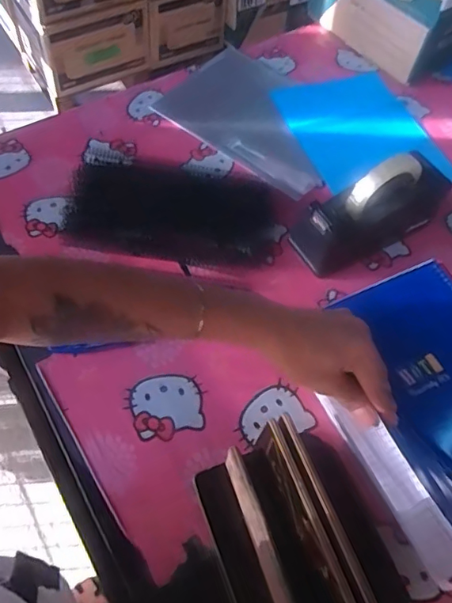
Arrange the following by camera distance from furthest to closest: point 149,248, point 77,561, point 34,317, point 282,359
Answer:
1. point 77,561
2. point 149,248
3. point 282,359
4. point 34,317

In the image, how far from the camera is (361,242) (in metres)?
0.730

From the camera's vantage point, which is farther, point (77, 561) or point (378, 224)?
point (77, 561)

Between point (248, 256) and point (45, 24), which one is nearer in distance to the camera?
point (248, 256)

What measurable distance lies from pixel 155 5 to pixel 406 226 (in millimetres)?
1692

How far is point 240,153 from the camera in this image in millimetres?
830

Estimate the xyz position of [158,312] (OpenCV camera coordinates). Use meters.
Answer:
(-0.056, 0.007, 0.426)

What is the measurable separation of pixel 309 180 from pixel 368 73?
31.6 cm

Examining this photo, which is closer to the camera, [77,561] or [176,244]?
[176,244]

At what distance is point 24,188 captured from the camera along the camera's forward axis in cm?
75.5

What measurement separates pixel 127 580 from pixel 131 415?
0.519ft

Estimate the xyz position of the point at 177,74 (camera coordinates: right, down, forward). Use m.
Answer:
(-0.089, -0.415, 0.906)

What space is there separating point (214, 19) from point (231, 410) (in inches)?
78.45

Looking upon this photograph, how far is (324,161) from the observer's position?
822mm

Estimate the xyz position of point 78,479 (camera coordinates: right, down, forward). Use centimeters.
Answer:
(-16.0, 18.7, 57.3)

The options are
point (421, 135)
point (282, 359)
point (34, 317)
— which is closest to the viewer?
point (34, 317)

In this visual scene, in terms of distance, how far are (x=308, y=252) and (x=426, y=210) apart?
16.9 cm

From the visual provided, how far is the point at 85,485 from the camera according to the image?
0.571 metres

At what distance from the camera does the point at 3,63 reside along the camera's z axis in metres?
2.225

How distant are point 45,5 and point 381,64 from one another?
1.289 metres

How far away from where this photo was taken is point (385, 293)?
58.7 cm

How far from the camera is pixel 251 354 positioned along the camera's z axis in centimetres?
66.5

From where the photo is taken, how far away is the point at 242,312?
43.8 centimetres
